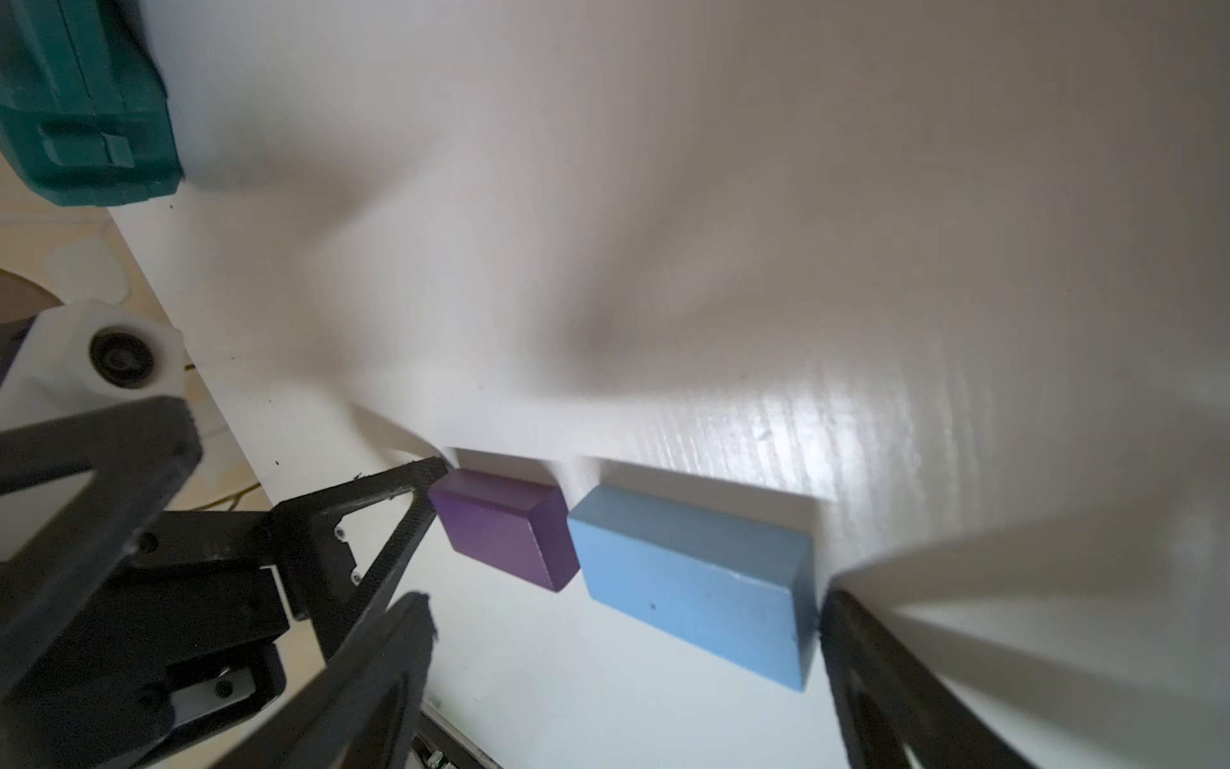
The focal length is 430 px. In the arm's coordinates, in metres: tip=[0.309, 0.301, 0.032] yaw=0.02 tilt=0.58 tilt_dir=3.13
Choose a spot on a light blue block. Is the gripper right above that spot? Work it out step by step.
Light blue block: pixel (692, 585)
Spot straight below the gripper: (646, 588)
Offset right in the image: about 0.011 m
Offset up in the image: about 0.009 m
Image right, in the arm's axes = (cos(yaw), sin(yaw)) = (cos(0.02), sin(0.02)) = (1.000, 0.020)
Image up, in the arm's axes = (-sin(yaw), cos(yaw)) = (-0.020, 1.000)
Move = offset right * image right + offset up * image up = 0.011 * (1.000, 0.020) + 0.009 * (-0.020, 1.000) = (0.011, 0.009) m
Goal = tip + move = (0.309, 0.301) + (0.011, 0.009) = (0.320, 0.310) m
Length of the move = sqrt(0.011^2 + 0.009^2) = 0.014 m
Lined up (within 0.02 m)? 0.014 < 0.02, so yes
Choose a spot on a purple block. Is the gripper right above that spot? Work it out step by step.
Purple block: pixel (507, 526)
Spot straight below the gripper: (646, 588)
Offset right in the image: about -0.050 m
Offset up in the image: about -0.008 m (measured in the arm's xy plane; from this camera angle, the point appears above the landing spot)
Image right, in the arm's axes = (cos(yaw), sin(yaw)) = (cos(0.02), sin(0.02)) = (1.000, 0.020)
Image up, in the arm's axes = (-sin(yaw), cos(yaw)) = (-0.020, 1.000)
Move = offset right * image right + offset up * image up = -0.050 * (1.000, 0.020) + (-0.008) * (-0.020, 1.000) = (-0.050, -0.009) m
Goal = tip + move = (0.309, 0.301) + (-0.050, -0.009) = (0.259, 0.292) m
Length of the move = sqrt((-0.050)^2 + (-0.009)^2) = 0.051 m
Lined up (within 0.02 m)? 0.051 >= 0.02, so no
